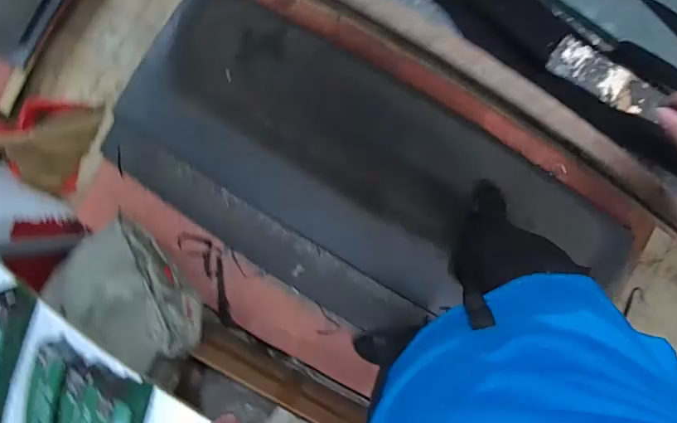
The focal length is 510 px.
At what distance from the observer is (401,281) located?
1379 millimetres

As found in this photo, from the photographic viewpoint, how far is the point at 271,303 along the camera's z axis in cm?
144.8

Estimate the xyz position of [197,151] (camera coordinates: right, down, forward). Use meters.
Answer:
(-0.426, -0.182, 1.473)

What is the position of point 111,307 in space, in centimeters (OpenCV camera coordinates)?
(-53.4, 19.7, 107.9)

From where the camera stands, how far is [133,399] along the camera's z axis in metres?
0.761

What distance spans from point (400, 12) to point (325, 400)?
3.689 ft

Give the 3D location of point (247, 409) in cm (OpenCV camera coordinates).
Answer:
(-26.7, 51.6, 129.0)

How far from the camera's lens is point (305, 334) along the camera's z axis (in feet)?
4.675

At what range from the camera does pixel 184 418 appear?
814 millimetres

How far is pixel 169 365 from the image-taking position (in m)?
1.159

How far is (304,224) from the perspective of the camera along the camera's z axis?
143.5 cm

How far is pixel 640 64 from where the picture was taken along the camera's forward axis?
1.632 feet

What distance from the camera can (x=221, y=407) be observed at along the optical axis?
1269 millimetres
